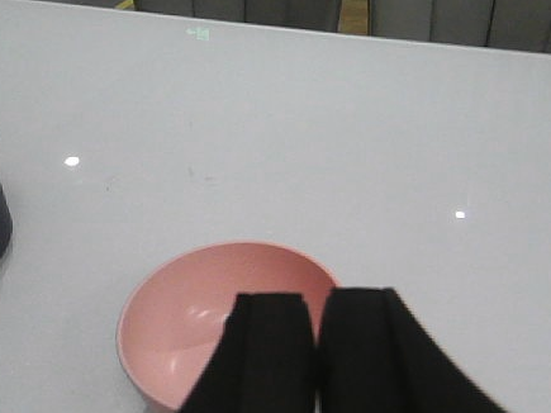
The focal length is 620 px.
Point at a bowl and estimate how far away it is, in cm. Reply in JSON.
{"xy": [171, 321], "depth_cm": 39.4}
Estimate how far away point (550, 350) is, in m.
0.419
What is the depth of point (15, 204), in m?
0.559
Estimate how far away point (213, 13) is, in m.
1.294
